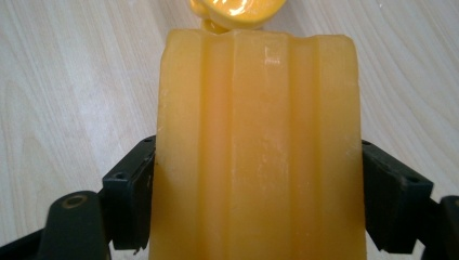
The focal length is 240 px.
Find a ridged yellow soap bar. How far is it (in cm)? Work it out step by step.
Location: (259, 193)
Endpoints: (157, 145), (359, 145)
Span in pixels = 359 - 157 = 202 px
Real span ≈ 6.5 cm
Distance from the camera = focal length · real span / span in pixels = 240 · 6.5 / 202 = 7.7 cm
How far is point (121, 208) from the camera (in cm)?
6.4
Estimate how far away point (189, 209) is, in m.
0.072
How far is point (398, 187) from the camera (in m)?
0.062
